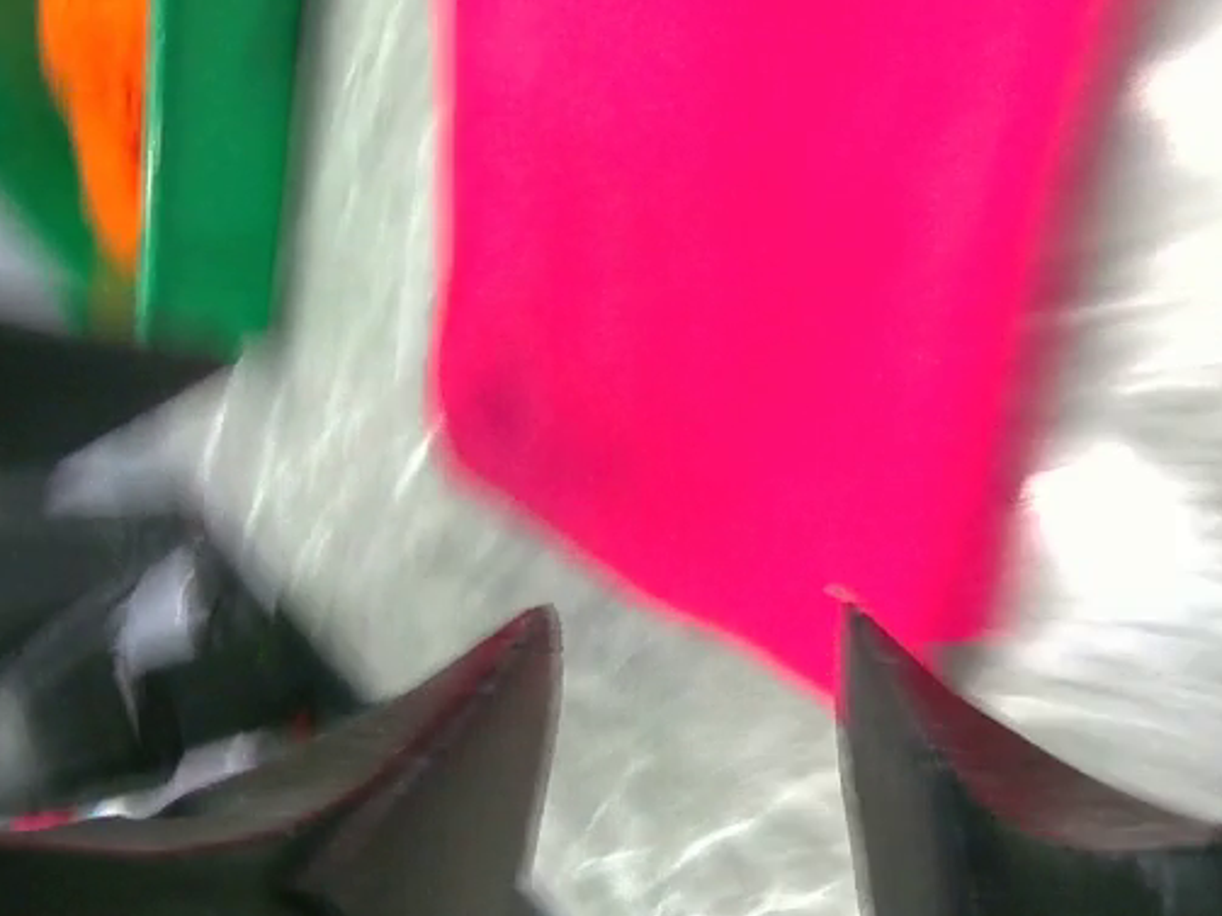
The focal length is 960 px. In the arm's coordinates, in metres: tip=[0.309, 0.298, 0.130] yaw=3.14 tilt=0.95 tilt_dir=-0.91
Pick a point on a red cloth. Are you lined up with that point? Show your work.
Red cloth: pixel (754, 181)
Going straight down, the gripper lands at: (1013, 526)
Error right in the image ≈ -0.061 m
Error up in the image ≈ 0.085 m
Image right, in the arm's axes = (cos(yaw), sin(yaw)) = (cos(3.14), sin(3.14)) = (-1.000, 0.002)
Image up, in the arm's axes = (-sin(yaw), cos(yaw)) = (-0.002, -1.000)
Move = error right · image right + error up · image up = -0.061 · (-1.000, 0.002) + 0.085 · (-0.002, -1.000) = (0.061, -0.085) m
Target = tip + move = (0.309, 0.298) + (0.061, -0.085) = (0.370, 0.213) m
Distance to move = √(0.061² + (-0.085)²) = 0.105 m
Lined up (within 0.02 m)? 0.105 ≥ 0.02, so no
